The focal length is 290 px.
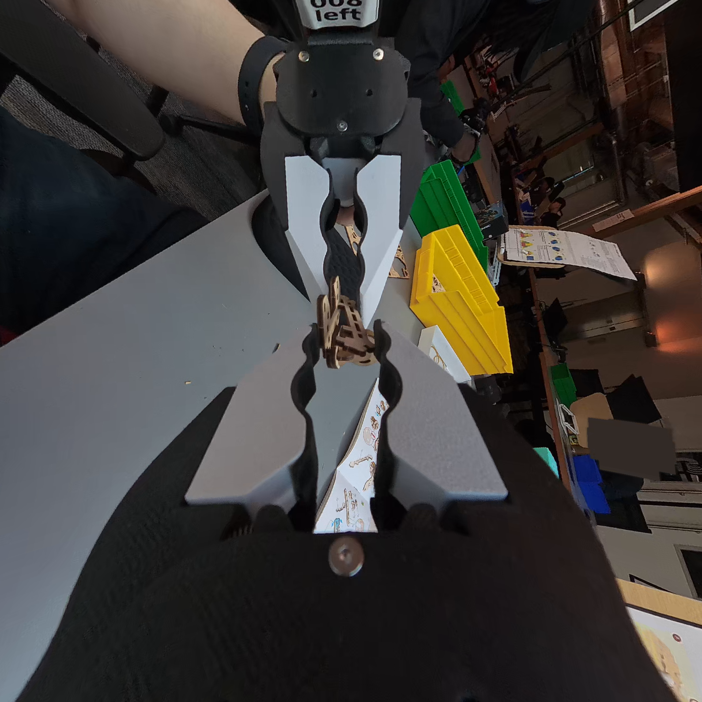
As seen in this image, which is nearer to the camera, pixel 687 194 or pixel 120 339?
pixel 120 339

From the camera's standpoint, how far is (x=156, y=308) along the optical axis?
0.231m

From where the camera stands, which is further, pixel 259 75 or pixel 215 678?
pixel 259 75

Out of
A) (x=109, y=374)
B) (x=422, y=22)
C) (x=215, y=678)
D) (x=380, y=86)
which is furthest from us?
(x=422, y=22)

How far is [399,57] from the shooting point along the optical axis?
0.524 feet

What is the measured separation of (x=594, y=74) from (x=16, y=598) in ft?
25.033

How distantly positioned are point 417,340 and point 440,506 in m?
0.515

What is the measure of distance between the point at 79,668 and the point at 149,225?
0.420m

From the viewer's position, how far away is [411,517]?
0.192 feet

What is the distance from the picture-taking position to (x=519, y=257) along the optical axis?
112.0 centimetres

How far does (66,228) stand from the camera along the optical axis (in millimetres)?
297

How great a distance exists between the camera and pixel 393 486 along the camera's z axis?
73 millimetres

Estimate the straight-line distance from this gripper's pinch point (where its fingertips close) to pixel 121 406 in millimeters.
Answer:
168

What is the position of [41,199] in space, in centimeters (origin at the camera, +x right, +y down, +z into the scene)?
(-29.8, -14.5, 28.3)

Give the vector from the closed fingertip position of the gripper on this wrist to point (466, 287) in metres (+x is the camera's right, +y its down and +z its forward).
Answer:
(0.289, -0.143, 0.578)

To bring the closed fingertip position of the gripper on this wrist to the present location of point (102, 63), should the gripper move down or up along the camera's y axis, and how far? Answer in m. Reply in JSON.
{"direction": "up", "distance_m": 0.323}

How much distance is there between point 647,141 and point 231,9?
7.583 m

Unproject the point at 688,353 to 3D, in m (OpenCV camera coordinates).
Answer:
(5.484, 0.045, 4.788)

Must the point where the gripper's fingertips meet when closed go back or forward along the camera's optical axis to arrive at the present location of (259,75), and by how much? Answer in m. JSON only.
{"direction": "forward", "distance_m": 0.060}

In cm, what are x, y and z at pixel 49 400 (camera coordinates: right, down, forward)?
(-17.8, 2.9, 17.4)

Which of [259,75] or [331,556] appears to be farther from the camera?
[259,75]

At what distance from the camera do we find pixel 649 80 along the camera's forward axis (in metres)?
4.461

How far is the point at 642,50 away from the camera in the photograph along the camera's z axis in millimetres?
4351

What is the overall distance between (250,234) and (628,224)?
593.9 centimetres

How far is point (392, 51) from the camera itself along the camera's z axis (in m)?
0.160

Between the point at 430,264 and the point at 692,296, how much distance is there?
7.124 m

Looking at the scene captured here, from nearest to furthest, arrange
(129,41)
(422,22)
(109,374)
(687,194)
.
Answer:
(109,374)
(129,41)
(422,22)
(687,194)
